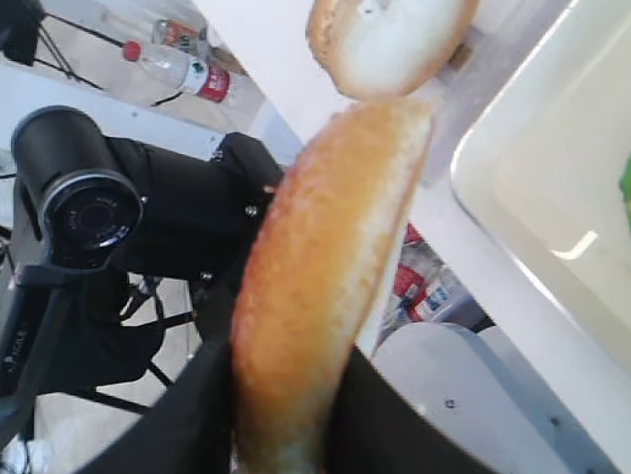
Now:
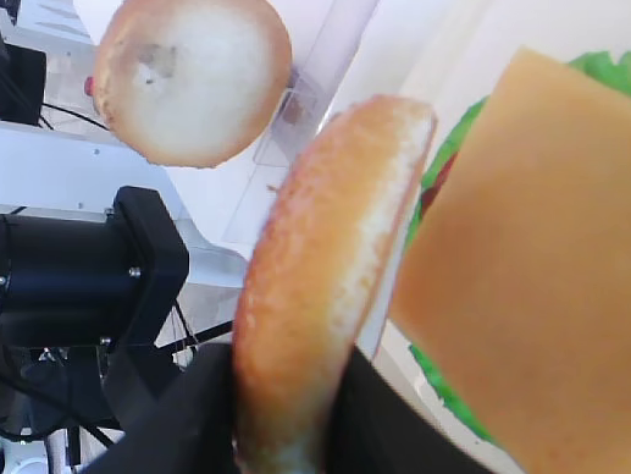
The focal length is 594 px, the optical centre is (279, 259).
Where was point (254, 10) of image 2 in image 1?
out of view
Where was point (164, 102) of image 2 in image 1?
[371, 33]
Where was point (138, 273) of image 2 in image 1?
[255, 211]
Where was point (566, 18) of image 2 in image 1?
out of view
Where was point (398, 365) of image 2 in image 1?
[577, 283]
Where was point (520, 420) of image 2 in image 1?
out of view
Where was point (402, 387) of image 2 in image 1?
[584, 300]
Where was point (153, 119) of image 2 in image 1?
[358, 48]
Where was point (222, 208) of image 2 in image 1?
hidden
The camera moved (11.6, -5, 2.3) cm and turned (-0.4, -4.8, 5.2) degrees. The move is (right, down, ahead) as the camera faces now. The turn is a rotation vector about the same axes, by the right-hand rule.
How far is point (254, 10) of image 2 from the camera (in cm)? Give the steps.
In image 1: out of view, so can't triangulate
Estimated depth ~ 27.9 cm
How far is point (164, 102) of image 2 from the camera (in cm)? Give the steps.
In image 1: (371, 33)
Lens distortion: small
Without the rotation = (371, 33) rotated by (0.4, 4.8, -5.2) degrees = (401, 15)
Parallax in x = 401 - 164 = 237 px
Pixels from centre = 401 - 279 = 122 px
Depth = (focal length * move right - pixels from centre * move ahead) / parallax = (594 * 11.6 - 122 * 2.3) / 237 = (6890.4 - 280.6) / 237 = 6609.8 / 237 = 27.9 cm
